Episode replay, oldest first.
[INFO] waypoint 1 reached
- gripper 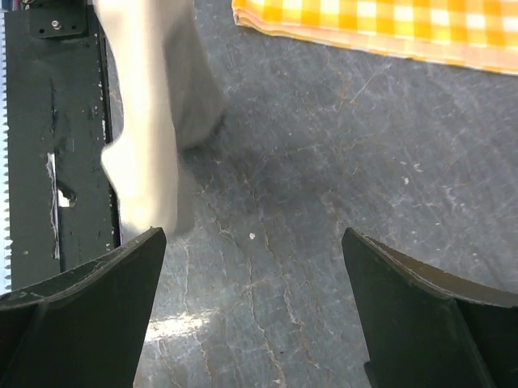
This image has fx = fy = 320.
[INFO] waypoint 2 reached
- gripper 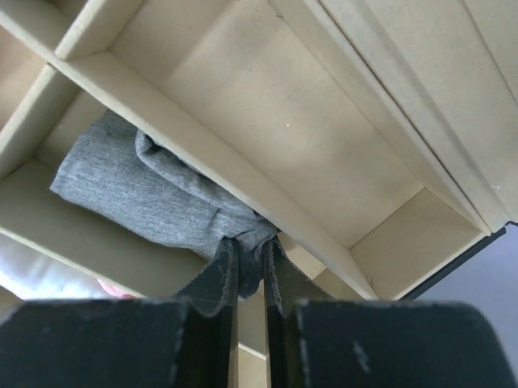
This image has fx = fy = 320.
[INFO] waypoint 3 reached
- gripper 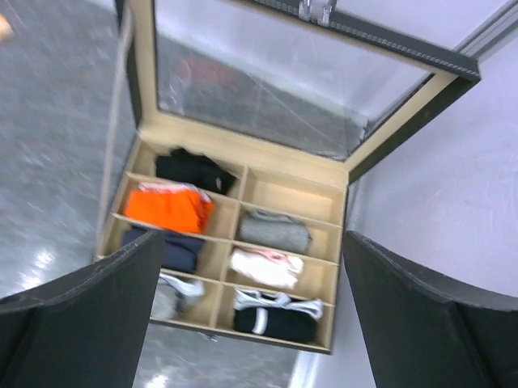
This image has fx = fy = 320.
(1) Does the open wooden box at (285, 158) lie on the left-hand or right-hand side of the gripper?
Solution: Right
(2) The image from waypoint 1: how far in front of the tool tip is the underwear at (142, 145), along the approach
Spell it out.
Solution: Four centimetres
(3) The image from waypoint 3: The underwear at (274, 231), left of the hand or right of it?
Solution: Right
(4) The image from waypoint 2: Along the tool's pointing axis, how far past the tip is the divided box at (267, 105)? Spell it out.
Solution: Four centimetres
